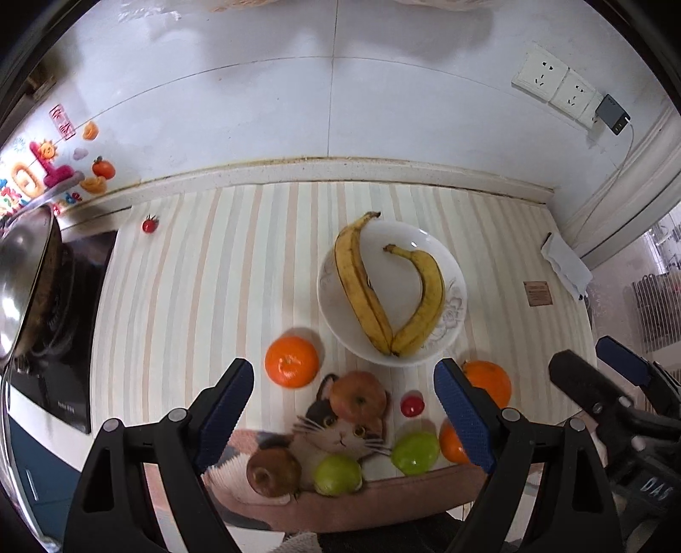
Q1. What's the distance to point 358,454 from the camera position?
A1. 28.3 centimeters

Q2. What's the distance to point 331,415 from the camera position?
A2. 30.1 centimeters

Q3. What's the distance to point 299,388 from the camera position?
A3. 28.4 centimeters

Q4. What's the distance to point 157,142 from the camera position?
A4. 30.3 centimeters

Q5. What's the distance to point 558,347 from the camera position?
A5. 35.4 centimeters

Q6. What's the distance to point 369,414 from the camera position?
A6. 25.5 centimeters

